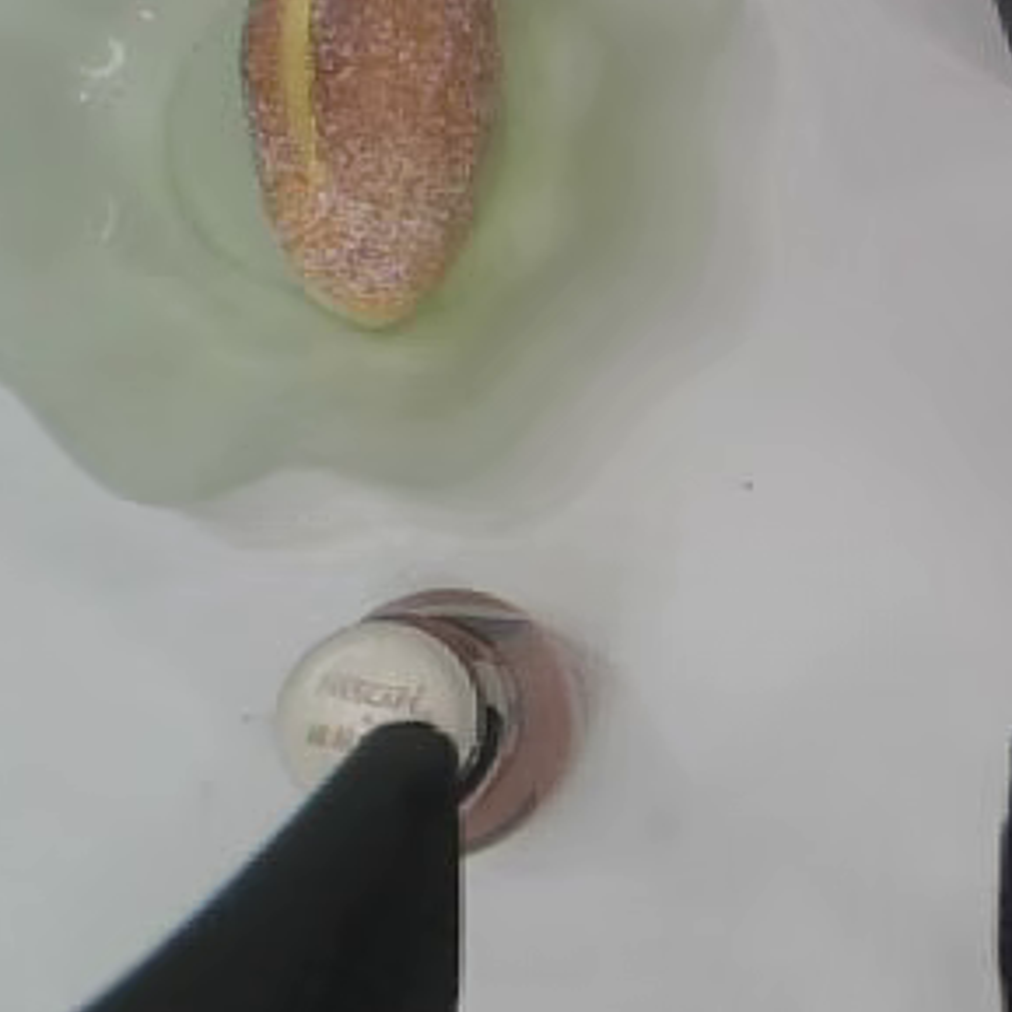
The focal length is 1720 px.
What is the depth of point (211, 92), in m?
0.47
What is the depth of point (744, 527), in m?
0.46
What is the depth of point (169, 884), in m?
0.44
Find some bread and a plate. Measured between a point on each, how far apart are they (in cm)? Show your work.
Bread: at (372, 57), depth ~ 41.0 cm
Plate: at (71, 243), depth ~ 44.9 cm
Offset in the image plane ~ 9.5 cm
Depth offset = 44.9 - 41.0 = 3.9 cm
Distance = sqrt(offset in the image plane**2 + depth offset**2) = sqrt(9.5**2 + 3.9**2) = 10.3 cm
